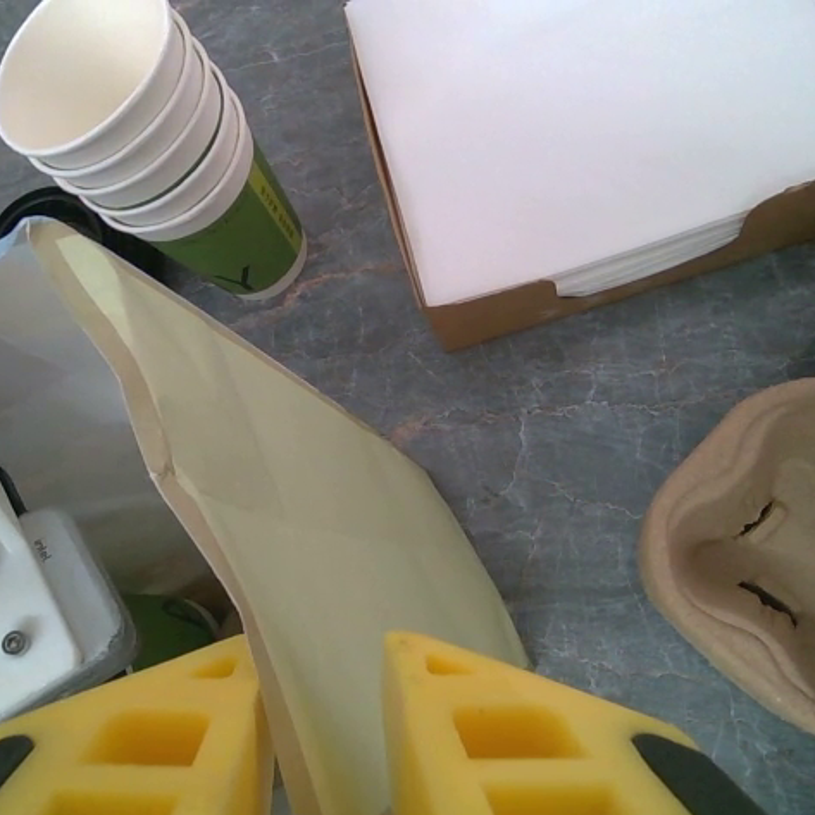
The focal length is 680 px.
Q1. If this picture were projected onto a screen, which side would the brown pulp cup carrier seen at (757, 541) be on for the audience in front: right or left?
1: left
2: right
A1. 2

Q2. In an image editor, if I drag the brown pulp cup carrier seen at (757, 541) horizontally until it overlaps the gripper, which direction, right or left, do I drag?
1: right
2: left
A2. 2

